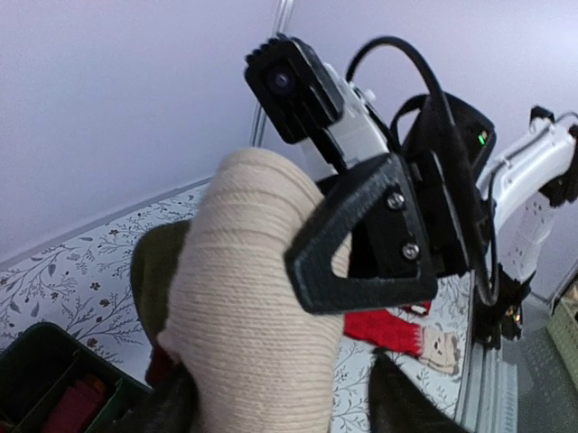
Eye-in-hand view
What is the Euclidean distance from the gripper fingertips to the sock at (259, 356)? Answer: About 4.0 cm straight-line.
